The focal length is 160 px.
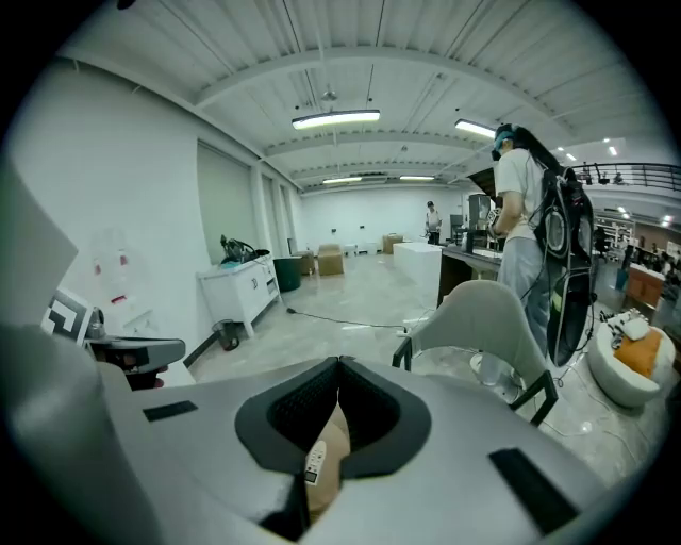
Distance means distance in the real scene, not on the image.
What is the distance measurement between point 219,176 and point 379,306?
3.022m

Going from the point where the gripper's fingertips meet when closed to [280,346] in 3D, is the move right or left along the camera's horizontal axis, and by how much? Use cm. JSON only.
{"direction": "left", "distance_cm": 58.4}

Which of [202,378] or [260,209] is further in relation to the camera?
[260,209]

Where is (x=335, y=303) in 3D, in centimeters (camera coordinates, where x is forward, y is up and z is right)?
(226.9, -36.8, -6.5)

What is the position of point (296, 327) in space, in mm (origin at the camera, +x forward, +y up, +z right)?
(1788, -570, -508)

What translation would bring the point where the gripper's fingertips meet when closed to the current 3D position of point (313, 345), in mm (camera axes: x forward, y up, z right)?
(1351, -587, -249)

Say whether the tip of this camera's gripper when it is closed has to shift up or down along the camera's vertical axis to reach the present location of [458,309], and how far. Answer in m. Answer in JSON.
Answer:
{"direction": "down", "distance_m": 0.068}

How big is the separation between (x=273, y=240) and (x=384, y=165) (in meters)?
3.716

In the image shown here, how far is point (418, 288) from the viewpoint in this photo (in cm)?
245.6

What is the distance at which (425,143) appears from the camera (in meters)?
2.488

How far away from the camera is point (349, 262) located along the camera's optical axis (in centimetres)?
477.4

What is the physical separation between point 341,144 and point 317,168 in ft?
5.863

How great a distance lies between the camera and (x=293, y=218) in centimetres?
455.0

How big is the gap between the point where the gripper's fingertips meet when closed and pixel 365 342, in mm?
1459

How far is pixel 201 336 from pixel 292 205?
4.186 m

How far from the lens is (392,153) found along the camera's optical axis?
342.9 centimetres

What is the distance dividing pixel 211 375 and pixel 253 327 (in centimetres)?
80.5

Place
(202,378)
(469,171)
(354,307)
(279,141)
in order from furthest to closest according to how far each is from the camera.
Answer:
(469,171)
(279,141)
(354,307)
(202,378)

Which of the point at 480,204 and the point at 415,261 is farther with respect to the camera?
the point at 480,204

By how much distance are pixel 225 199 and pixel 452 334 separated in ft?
9.942

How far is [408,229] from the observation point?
5030mm

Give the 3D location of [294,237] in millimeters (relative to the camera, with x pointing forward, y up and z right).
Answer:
(4650, 1202, -1379)

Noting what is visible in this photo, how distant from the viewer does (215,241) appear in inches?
73.32

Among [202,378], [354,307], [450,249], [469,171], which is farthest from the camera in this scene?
[469,171]

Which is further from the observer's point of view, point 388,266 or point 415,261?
point 388,266

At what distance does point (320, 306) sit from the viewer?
2253mm

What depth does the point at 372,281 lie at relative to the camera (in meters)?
3.009
